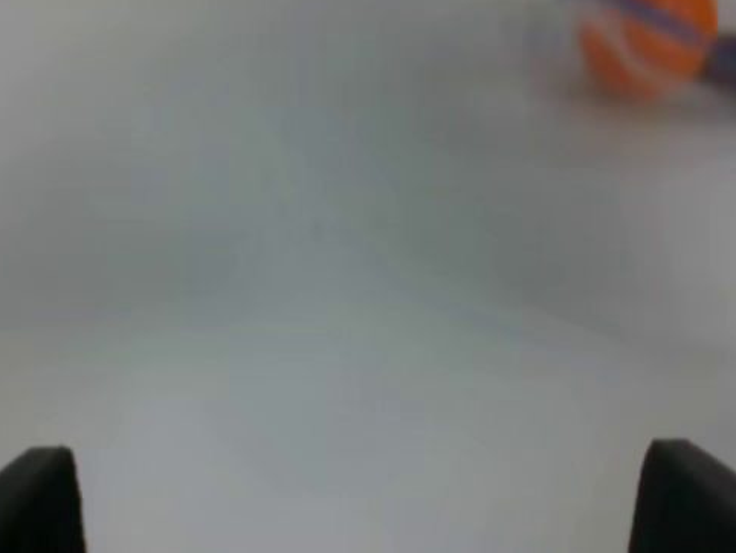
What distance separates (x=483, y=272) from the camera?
511 mm

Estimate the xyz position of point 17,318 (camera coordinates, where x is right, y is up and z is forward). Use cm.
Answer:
(-18.8, -2.3, 49.2)

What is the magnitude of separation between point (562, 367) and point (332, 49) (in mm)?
258

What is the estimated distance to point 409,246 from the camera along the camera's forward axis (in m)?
0.520

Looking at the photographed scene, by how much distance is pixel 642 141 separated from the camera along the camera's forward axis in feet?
1.840

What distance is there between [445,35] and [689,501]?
0.531 metres

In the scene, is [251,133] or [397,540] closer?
[397,540]

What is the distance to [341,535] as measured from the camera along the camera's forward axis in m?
0.435

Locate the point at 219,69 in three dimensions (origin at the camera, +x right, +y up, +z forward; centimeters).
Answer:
(-9.5, 13.2, 58.9)

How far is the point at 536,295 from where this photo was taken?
504 mm

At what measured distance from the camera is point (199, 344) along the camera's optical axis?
0.485m

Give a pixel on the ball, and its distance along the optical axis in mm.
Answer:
[645, 28], 590 mm

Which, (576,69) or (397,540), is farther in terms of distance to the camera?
(576,69)

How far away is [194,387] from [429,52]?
269 mm

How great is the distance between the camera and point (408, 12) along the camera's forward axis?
2.024 ft

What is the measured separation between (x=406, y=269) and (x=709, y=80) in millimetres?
235

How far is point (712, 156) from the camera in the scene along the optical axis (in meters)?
0.555
